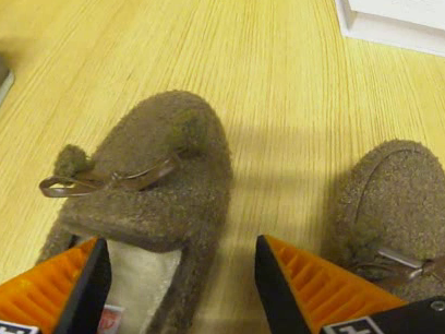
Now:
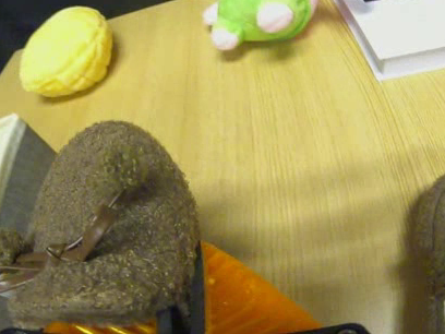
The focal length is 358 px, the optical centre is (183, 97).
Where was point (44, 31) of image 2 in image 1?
out of view
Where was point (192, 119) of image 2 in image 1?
[126, 17]
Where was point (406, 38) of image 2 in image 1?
[387, 3]
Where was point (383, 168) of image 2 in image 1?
[317, 120]
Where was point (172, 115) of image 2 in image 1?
[109, 9]
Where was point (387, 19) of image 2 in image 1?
out of view
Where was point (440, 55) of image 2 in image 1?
[418, 31]
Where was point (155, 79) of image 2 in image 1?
out of view
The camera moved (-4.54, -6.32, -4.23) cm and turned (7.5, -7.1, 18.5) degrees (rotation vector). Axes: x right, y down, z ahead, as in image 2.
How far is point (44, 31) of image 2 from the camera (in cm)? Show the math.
In image 1: out of view, so can't triangulate
Estimated depth ≈ 52.9 cm
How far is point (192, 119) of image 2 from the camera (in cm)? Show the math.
In image 1: (126, 17)
Lens distortion: too large to triangulate
Estimated depth ≈ 43.2 cm
